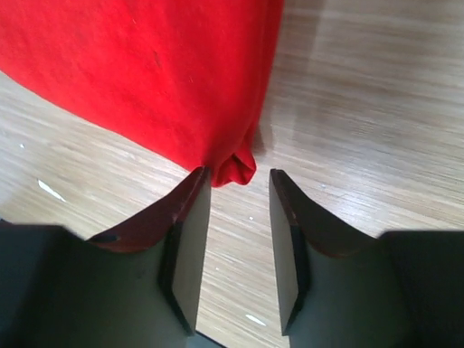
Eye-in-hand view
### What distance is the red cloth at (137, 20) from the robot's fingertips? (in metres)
around 0.075 m

